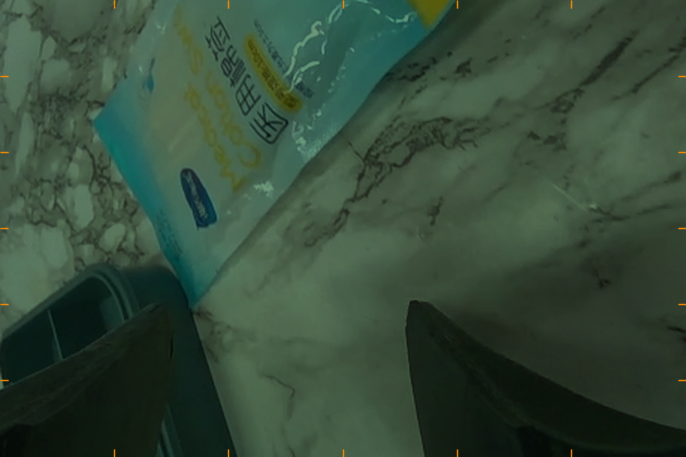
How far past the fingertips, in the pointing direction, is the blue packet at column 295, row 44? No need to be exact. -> 62 millimeters in the pointing direction.
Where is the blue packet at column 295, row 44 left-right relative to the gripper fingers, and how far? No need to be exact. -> Best guess: 2 millimeters to the right.
